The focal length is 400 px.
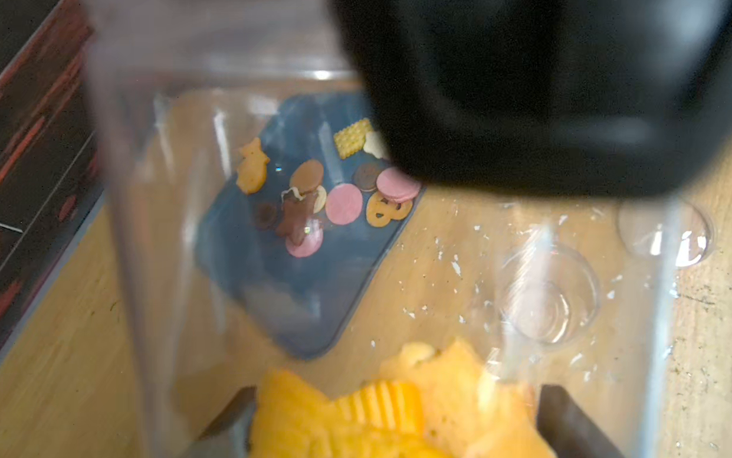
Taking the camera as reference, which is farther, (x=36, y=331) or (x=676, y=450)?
(x=36, y=331)

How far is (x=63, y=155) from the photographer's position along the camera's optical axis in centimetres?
51.3

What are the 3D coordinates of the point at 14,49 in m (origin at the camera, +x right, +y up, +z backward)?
(-0.374, 0.182, -0.436)

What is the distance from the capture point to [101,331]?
1.564 feet

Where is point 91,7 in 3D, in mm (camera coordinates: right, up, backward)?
(-330, 252, -480)

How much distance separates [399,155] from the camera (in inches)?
1.94

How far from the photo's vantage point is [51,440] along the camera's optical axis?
45.3 centimetres

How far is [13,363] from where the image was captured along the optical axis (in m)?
0.499

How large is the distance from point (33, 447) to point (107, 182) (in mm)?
283

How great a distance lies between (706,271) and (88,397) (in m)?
0.600

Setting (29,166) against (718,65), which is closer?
(718,65)

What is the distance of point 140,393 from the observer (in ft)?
1.432

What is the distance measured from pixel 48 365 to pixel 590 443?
1.879 feet

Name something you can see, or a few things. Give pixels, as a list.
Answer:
- tray [305, 312]

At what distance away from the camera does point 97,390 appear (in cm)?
45.5

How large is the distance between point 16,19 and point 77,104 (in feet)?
0.327

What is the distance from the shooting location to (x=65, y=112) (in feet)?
1.633

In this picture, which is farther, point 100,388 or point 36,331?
point 36,331
